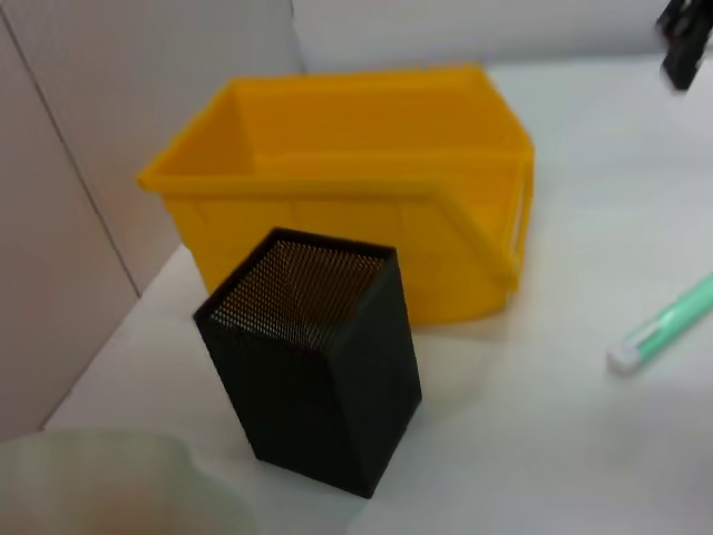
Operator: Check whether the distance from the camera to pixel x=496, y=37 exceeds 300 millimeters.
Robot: Yes.
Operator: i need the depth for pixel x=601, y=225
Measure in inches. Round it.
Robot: 19
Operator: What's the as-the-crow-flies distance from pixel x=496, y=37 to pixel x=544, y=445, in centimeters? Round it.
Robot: 52
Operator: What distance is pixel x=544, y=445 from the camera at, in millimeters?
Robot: 348
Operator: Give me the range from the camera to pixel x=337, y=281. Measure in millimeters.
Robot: 350
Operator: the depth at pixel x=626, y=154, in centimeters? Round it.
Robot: 54
